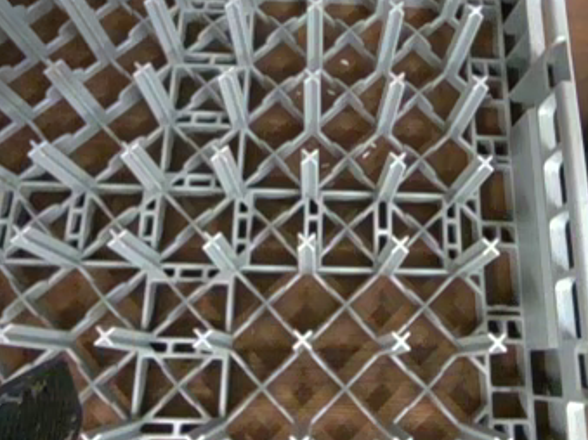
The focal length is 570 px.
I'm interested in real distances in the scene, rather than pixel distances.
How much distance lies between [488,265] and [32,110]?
13.89 inches

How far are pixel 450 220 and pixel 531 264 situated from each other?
0.210 feet

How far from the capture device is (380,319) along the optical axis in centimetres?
39.1

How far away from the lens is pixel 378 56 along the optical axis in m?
0.421

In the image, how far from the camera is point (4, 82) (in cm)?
44.5

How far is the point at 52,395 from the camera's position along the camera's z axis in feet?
0.308

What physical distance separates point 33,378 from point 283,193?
1.064ft

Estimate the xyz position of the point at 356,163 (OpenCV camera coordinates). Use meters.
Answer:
(0.047, -0.042, 0.413)

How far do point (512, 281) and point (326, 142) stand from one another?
0.551ft

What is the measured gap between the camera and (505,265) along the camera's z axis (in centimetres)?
39.3

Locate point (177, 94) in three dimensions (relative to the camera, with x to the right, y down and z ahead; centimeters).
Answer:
(-8.8, -9.7, 43.8)

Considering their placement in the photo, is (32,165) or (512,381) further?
(32,165)

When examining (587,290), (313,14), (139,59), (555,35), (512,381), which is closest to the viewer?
(587,290)

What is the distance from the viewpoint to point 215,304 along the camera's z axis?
0.395 metres

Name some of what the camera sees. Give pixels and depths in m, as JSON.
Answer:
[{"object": "rack", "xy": [545, 224], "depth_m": 0.352}]

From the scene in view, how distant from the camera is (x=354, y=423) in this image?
37.6cm

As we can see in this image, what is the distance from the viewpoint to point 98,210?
0.417 m

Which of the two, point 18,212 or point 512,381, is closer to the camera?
point 512,381
